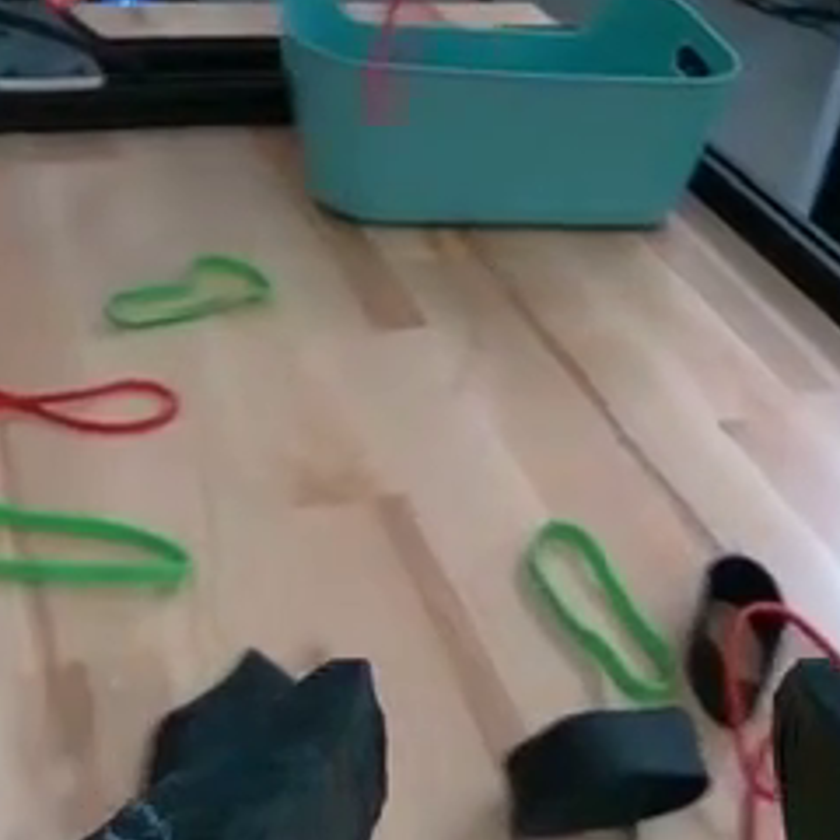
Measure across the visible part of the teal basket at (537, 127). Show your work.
Physical size ≈ 18.6 cm
Edges: (290, 86), (716, 118)
Size in pixels = √((716 - 290)² + (118 - 86)²) = 427 px
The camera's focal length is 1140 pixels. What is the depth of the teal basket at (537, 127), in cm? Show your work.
Distance = focal length × physical size / size in pixels = 1140 × 18.6 / 427 = 49.7 cm
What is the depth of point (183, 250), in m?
0.480
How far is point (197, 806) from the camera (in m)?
0.074
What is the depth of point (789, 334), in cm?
49.0
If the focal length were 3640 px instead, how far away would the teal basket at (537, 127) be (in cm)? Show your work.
Distance = focal length × physical size / size in pixels = 3640 × 18.6 / 427 = 158.6 cm
